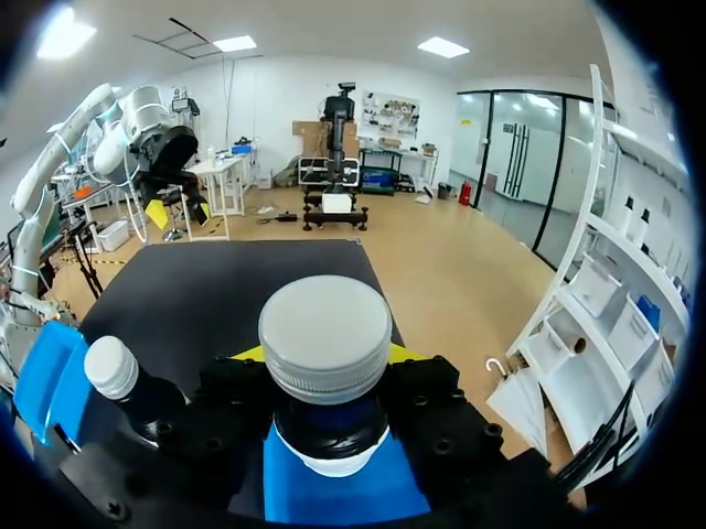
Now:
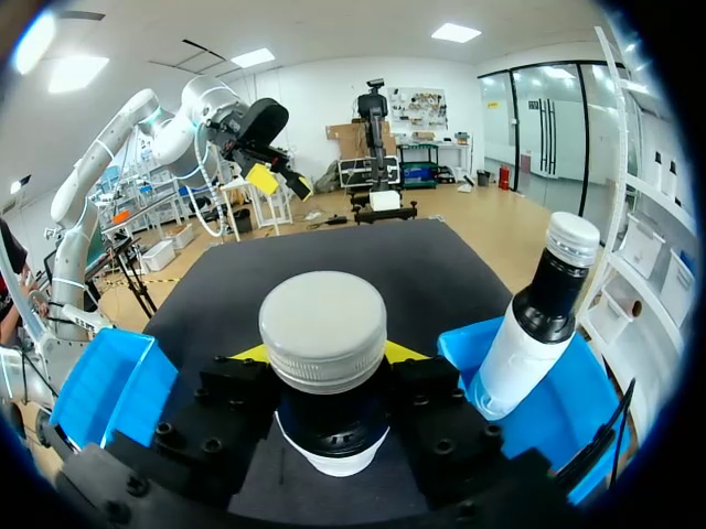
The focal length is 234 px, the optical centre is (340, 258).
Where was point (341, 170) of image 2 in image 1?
[300, 166]
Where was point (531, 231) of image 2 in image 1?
[484, 250]
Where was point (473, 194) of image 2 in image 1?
[431, 206]
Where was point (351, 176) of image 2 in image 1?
[308, 174]
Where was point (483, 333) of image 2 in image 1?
hidden
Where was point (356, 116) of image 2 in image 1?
[323, 115]
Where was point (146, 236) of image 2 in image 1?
[104, 213]
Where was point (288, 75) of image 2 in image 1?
[266, 65]
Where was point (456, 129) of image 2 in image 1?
[424, 140]
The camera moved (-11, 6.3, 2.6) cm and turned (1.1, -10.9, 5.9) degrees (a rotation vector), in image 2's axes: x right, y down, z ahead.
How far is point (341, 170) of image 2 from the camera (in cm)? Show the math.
Same point in image 1: (300, 166)
Lens distortion: small
With the camera's turn undone = (300, 166) rotated by (-1.1, 10.9, -5.9) degrees = (336, 175)
Shift in x = 336 − 341 = -5 px, too small to triangulate
Estimated depth ≈ 349.3 cm
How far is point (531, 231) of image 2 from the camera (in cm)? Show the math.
Same point in image 1: (484, 250)
Lens distortion: too large to triangulate
Estimated depth ≈ 199.4 cm
